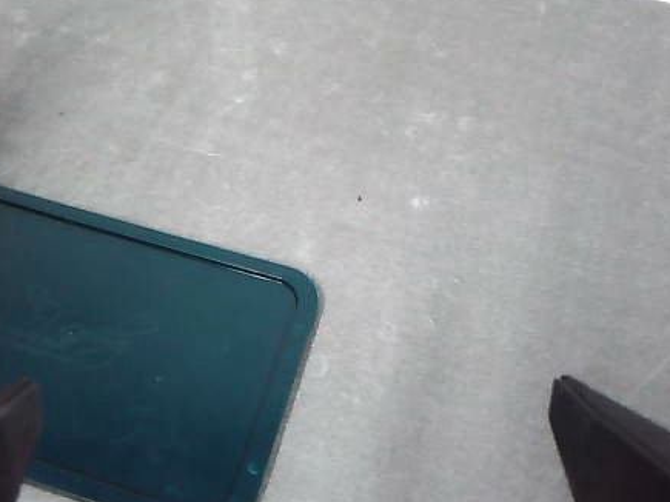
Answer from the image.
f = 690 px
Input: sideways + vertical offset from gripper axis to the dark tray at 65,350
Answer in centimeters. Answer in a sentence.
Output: The in-plane displacement from the gripper axis to the dark tray at 65,350 amounts to 13.3 centimeters to the left and 13.7 centimeters down.
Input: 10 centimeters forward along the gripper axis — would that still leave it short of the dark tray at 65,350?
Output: yes
